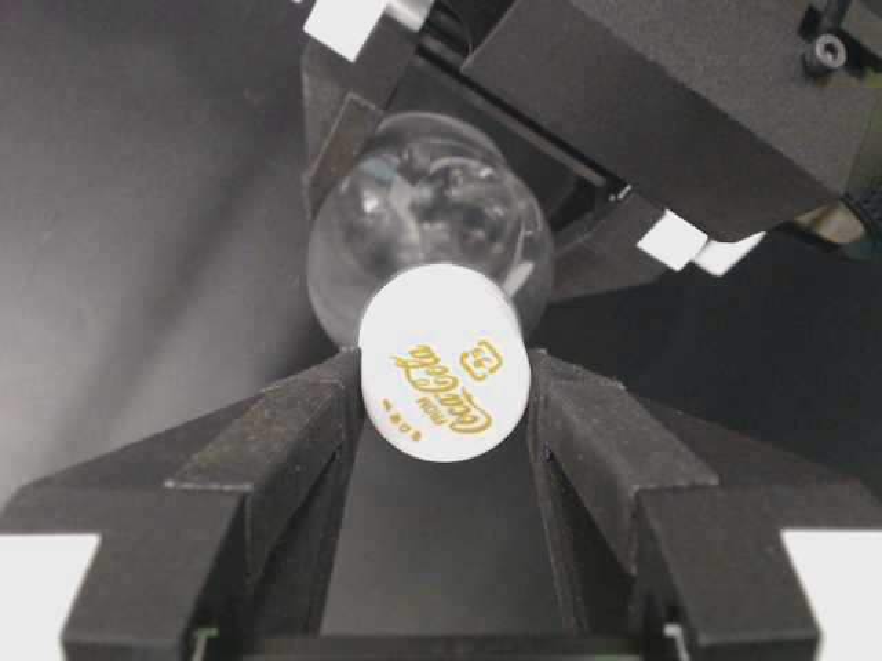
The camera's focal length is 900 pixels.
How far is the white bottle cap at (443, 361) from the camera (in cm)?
17.4
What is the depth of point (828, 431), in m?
0.393
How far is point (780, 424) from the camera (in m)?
0.391
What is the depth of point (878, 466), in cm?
40.0
